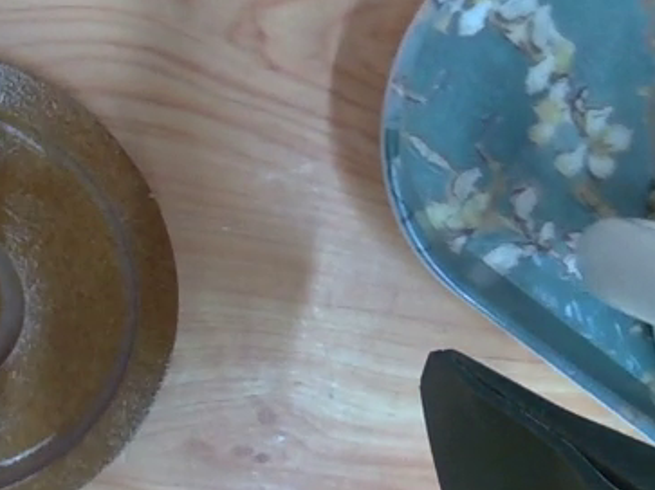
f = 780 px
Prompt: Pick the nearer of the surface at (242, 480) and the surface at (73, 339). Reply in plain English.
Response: The surface at (73, 339) is closer to the camera.

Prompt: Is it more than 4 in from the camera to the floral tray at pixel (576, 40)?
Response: Yes

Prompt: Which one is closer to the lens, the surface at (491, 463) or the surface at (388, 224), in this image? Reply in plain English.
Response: The surface at (491, 463) is in front.

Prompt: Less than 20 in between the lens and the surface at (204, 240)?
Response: Yes

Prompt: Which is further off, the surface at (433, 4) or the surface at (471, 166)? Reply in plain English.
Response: The surface at (471, 166) is more distant.

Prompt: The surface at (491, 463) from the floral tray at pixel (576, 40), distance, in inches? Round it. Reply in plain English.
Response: Around 5 in.

